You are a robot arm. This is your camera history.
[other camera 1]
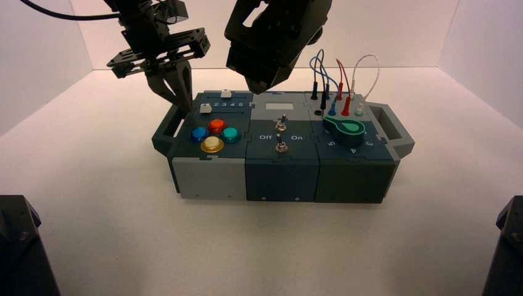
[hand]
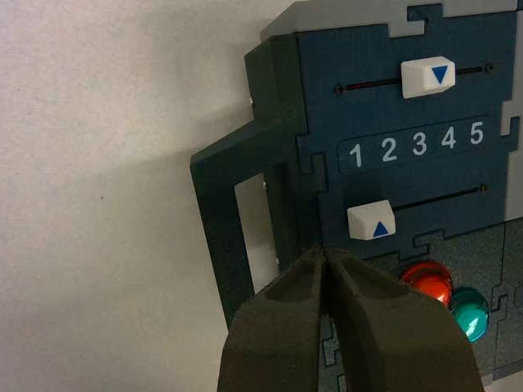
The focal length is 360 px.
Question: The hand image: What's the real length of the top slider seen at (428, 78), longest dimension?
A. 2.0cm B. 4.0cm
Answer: A. 2.0cm

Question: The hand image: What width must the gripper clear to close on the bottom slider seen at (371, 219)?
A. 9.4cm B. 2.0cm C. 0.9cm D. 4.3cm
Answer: B. 2.0cm

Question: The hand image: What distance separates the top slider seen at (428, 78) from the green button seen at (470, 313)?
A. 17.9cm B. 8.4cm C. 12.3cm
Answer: C. 12.3cm

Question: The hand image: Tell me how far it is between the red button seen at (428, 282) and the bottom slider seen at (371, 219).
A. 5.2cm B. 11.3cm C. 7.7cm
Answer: A. 5.2cm

